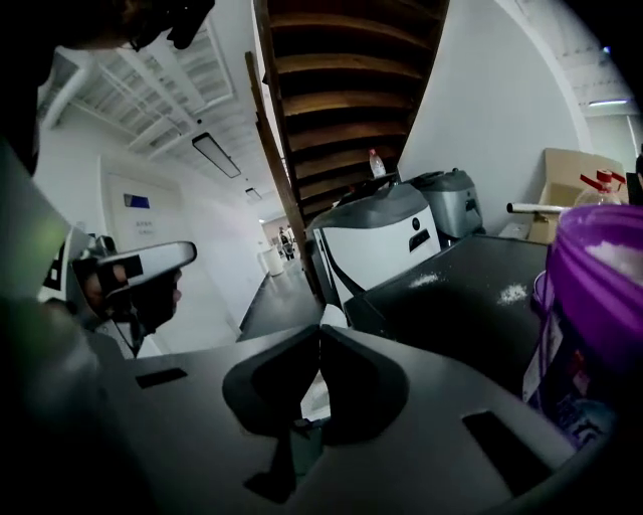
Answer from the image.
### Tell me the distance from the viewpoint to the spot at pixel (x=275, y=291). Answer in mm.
2908 mm

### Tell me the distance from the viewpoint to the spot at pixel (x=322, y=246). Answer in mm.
735 mm

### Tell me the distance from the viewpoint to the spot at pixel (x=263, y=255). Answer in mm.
4068 mm

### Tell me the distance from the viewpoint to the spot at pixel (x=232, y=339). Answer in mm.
1554 mm

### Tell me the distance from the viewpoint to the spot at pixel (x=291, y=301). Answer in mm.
2271 mm

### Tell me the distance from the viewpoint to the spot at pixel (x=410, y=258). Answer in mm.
521 mm

